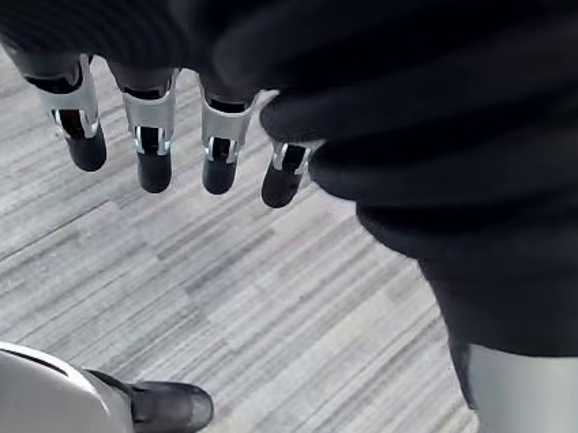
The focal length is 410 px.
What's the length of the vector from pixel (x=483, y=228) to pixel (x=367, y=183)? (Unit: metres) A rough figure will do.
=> 0.02 m
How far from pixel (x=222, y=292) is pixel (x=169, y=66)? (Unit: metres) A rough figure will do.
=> 0.56 m
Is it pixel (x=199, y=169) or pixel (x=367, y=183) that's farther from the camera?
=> Pixel (x=199, y=169)
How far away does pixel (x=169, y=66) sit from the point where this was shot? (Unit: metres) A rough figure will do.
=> 0.08 m
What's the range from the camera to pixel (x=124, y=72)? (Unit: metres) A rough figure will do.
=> 0.12 m
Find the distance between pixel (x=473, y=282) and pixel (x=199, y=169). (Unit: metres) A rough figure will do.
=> 0.66 m
